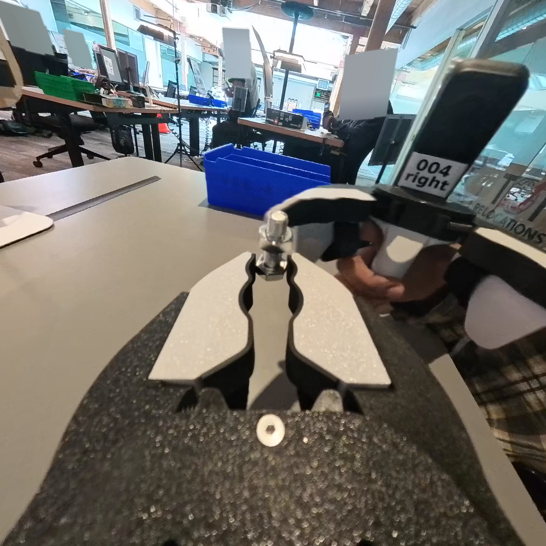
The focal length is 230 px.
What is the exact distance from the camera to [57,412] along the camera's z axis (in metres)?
0.16

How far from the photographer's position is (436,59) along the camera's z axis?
420.6cm

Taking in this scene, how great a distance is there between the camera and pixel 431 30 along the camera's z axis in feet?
13.57

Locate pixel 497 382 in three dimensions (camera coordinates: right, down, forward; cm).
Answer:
(23.9, 11.6, 24.4)

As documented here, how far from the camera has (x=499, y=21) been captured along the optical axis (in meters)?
2.68

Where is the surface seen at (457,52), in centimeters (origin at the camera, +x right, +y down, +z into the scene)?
(288.9, -345.0, 358.3)

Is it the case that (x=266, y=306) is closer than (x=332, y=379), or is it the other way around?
(x=332, y=379)

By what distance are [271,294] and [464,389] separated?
0.23 m

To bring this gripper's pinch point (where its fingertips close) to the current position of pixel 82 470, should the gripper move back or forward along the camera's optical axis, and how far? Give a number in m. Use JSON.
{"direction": "back", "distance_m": 0.098}

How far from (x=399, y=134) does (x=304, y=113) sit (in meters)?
1.35

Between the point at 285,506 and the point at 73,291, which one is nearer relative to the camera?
the point at 285,506

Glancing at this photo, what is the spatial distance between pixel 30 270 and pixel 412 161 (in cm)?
41.0

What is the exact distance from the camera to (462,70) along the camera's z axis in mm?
139

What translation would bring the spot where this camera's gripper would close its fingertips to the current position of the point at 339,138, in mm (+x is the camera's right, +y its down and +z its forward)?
(502, -1001, 1572)

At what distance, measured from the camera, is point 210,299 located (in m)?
0.09

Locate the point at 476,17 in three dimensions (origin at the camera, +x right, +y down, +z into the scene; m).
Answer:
(2.744, -3.438, 3.085)

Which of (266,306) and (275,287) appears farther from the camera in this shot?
(275,287)

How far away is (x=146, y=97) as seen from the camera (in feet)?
8.52

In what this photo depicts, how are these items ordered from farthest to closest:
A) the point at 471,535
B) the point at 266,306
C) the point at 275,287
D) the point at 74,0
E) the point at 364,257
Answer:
the point at 74,0, the point at 275,287, the point at 266,306, the point at 364,257, the point at 471,535

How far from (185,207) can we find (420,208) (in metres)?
0.45

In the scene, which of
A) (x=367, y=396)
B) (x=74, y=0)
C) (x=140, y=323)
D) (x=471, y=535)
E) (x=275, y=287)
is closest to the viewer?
(x=471, y=535)

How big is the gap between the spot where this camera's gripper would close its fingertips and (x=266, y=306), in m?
0.15

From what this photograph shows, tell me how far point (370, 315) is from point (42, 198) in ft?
1.86

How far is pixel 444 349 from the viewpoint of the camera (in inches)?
10.85

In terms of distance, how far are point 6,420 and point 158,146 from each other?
363.3cm

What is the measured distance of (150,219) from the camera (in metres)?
0.41

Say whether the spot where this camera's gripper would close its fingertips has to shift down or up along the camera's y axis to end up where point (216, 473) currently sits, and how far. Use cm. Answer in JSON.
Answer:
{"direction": "down", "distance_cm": 4.8}
